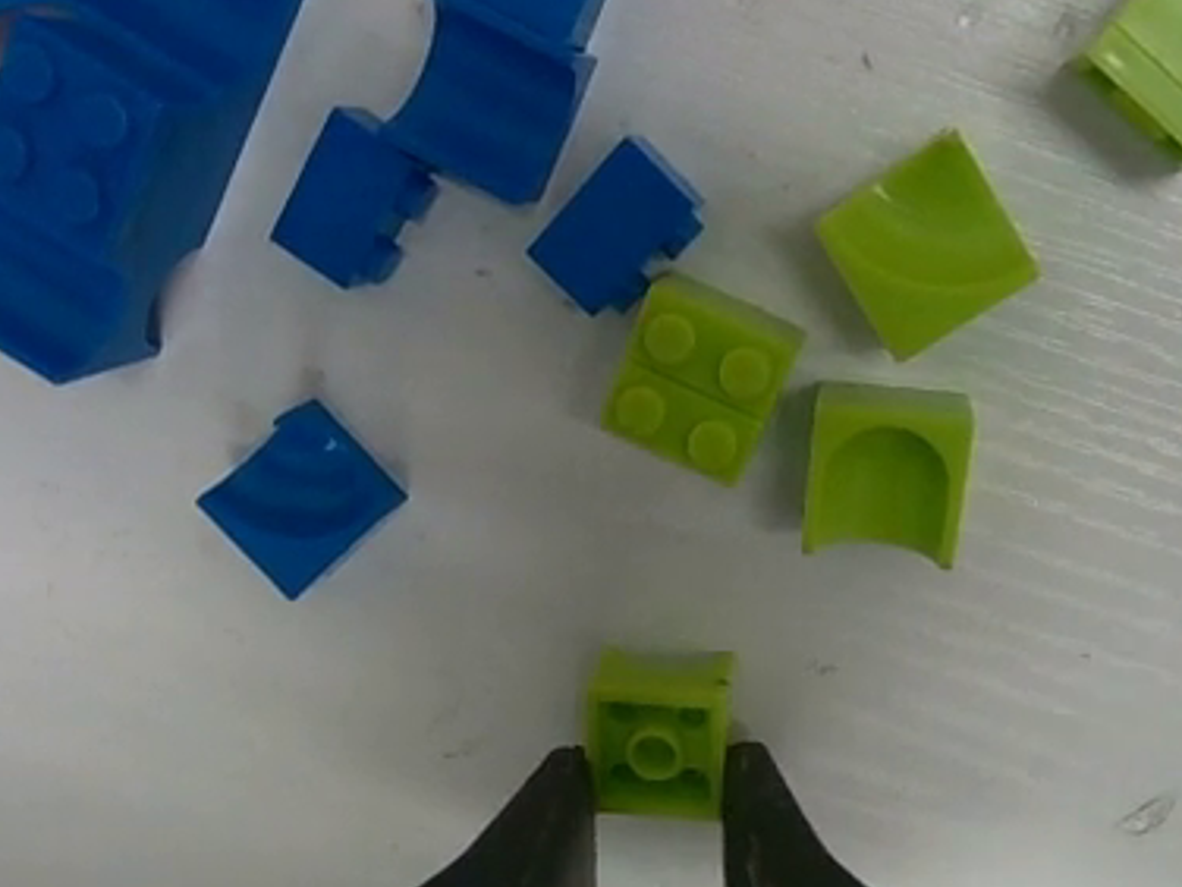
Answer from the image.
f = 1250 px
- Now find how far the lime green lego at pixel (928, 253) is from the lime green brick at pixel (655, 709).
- 5.8cm
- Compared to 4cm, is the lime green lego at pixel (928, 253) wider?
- no
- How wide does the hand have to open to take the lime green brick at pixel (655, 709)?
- 1.6cm
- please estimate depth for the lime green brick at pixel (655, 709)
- 14.3cm
